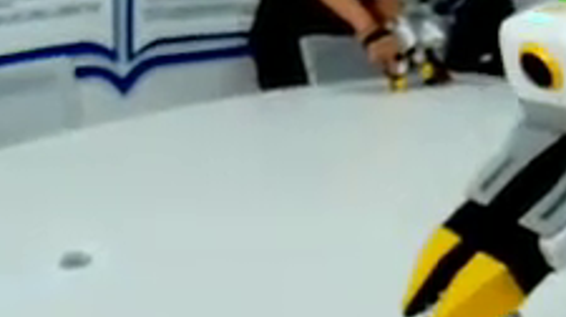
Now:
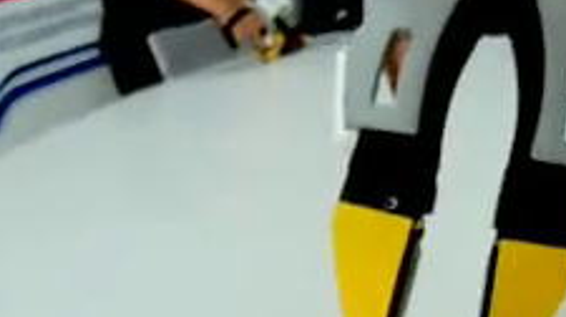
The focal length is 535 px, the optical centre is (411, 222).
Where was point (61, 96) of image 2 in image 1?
[199, 75]
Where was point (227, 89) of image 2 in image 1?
[367, 108]
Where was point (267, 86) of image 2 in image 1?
[405, 115]
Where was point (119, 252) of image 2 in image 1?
[253, 232]
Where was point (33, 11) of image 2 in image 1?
out of view
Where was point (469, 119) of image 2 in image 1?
out of view
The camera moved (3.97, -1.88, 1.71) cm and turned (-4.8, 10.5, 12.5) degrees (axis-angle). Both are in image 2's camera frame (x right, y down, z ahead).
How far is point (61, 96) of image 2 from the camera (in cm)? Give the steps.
Same point in image 1: (199, 75)
Lens distortion: too large to triangulate
Estimated depth ≈ 204.7 cm
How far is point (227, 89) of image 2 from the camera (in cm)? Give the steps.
Same point in image 1: (367, 108)
Lens distortion: too large to triangulate
Estimated depth ≈ 116.1 cm
